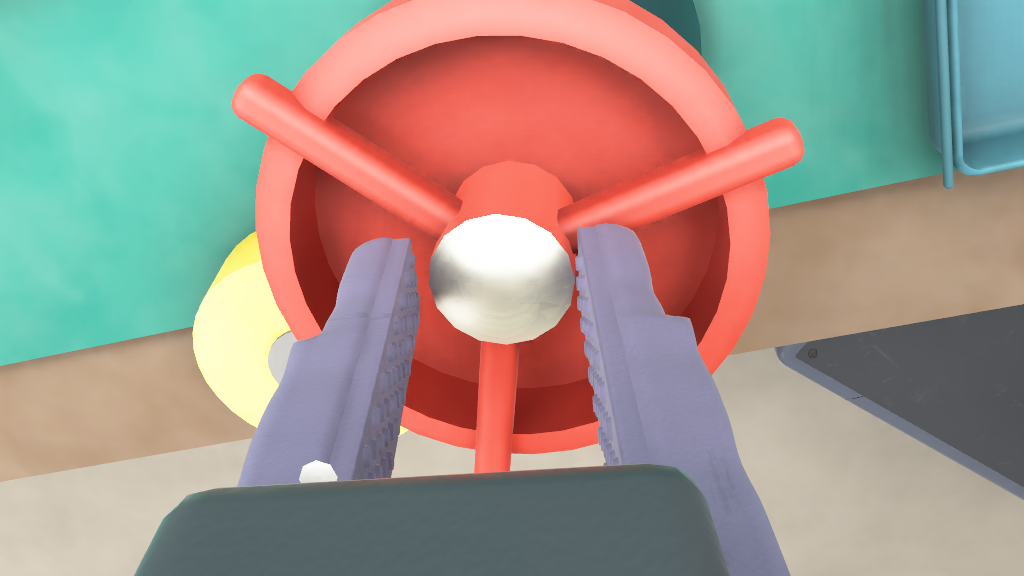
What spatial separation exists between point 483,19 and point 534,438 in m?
0.092

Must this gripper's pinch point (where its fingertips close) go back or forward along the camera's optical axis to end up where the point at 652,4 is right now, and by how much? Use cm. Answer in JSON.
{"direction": "forward", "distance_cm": 11.6}

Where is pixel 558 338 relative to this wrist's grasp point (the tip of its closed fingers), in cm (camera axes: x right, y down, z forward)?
(1.4, 1.5, 3.5)

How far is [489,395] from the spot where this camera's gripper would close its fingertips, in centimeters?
3.2

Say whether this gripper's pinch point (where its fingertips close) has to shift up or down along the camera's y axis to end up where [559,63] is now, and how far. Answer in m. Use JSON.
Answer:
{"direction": "up", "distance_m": 0.041}

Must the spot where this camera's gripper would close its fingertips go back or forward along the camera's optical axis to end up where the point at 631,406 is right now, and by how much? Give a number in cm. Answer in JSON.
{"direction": "back", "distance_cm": 5.8}

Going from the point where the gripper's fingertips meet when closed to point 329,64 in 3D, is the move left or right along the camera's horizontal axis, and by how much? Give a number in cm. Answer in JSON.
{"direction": "left", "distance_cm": 3.1}

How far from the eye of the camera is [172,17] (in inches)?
12.96

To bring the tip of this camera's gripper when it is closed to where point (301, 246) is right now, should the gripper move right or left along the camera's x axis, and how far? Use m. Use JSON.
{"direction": "left", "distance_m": 0.041}

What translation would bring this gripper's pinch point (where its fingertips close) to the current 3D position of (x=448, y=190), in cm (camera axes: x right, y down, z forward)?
(-1.1, -1.8, 2.0)

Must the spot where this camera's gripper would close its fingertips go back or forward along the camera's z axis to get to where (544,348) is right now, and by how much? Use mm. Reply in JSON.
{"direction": "forward", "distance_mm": 37}

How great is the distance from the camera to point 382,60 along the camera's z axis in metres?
0.158

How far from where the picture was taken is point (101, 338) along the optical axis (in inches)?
15.85

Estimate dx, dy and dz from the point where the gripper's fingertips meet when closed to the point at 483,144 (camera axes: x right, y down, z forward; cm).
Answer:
(-0.3, -2.7, 1.4)

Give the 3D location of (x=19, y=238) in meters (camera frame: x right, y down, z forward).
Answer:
(-0.214, -0.022, 0.381)

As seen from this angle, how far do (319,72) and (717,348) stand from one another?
96 millimetres

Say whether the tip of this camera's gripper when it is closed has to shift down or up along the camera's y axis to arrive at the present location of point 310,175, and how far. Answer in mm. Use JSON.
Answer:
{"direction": "up", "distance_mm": 20}

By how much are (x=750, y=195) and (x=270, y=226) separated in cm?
9.4

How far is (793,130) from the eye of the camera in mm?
155

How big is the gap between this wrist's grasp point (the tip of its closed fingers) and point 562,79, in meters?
0.041
